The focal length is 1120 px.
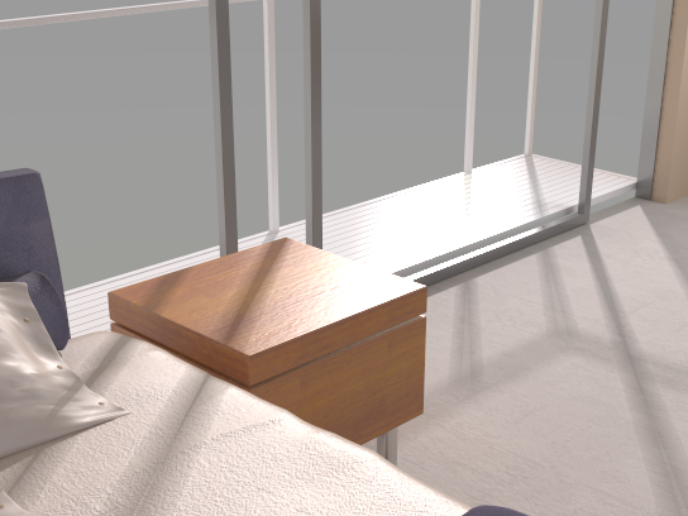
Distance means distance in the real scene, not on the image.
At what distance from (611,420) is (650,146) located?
96.6 inches

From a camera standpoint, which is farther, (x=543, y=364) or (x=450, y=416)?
(x=543, y=364)

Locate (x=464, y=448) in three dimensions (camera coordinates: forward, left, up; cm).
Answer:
(329, -36, -57)

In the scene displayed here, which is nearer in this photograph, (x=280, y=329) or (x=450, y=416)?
(x=280, y=329)

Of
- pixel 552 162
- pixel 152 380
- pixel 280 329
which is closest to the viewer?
pixel 152 380

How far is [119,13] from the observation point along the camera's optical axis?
13.4ft

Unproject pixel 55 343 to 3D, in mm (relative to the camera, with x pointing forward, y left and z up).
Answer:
(2535, 646, -192)

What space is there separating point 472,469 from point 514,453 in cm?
16

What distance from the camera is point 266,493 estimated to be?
2.02 meters

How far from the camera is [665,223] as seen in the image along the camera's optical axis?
5.29 metres

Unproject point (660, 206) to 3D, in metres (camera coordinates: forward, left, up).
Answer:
(5.54, -1.57, 0.25)

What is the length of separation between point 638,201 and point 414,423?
2635 millimetres

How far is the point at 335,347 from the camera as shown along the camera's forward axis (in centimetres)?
278

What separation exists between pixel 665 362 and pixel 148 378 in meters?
2.09

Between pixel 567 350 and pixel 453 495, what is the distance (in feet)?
3.49

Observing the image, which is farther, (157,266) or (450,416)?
(157,266)

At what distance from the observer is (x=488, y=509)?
197 centimetres

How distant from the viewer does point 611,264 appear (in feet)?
15.6

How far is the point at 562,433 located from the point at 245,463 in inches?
60.2

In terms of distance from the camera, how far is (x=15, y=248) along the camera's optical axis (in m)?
2.62

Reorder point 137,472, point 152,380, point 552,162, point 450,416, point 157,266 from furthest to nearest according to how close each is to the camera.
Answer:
point 552,162
point 157,266
point 450,416
point 152,380
point 137,472

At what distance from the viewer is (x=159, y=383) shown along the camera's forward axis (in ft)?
7.96

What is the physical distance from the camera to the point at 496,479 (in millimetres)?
3128
